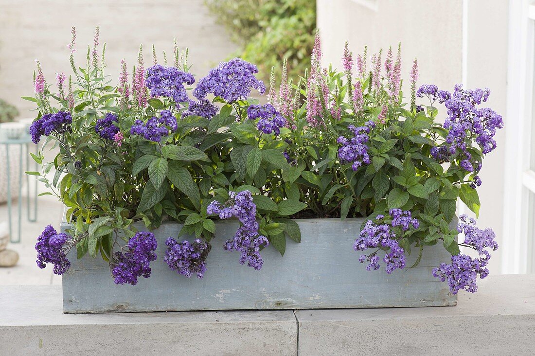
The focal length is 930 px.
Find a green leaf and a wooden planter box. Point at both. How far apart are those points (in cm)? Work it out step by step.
Green leaf: at (183, 153), depth ≈ 141.5 cm
Wooden planter box: at (267, 285), depth ≈ 150.3 cm
Difference across the image ≈ 24.7 cm
Depth difference = 150.3 − 141.5 = 8.8 cm
Straight-line distance = √(difference across the image² + depth difference²) = √(24.7² + 8.8²) = 26.2 cm
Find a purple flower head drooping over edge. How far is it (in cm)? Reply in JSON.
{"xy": [466, 263], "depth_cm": 144.7}
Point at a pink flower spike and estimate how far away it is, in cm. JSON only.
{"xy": [39, 80], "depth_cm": 144.5}
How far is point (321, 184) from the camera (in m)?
1.52
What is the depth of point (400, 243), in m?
1.44
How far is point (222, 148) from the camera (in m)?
1.53
